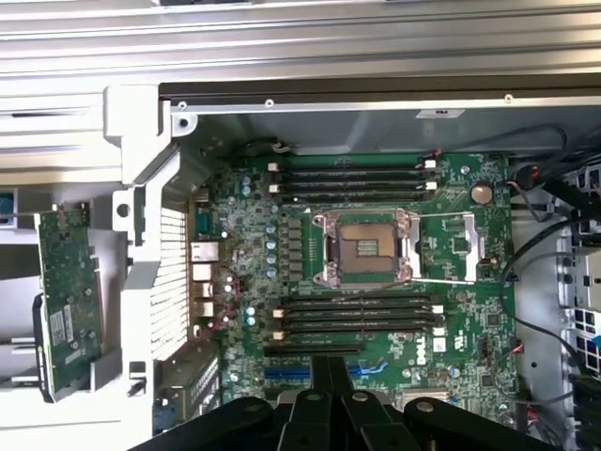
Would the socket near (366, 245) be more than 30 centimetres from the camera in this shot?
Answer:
Yep
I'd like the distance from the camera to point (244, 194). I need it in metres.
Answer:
The z-distance from the camera to point (244, 194) is 0.360 metres.
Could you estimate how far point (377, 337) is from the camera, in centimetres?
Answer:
The camera is separated from point (377, 337) by 35.6 centimetres.
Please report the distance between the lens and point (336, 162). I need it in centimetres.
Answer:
From where the picture was taken, point (336, 162) is about 36.3 centimetres away.
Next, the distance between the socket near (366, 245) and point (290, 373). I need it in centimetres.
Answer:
Between the socket near (366, 245) and point (290, 373), the distance is 14.1 centimetres.
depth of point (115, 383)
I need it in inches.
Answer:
In camera coordinates, point (115, 383) has a depth of 14.5 inches.
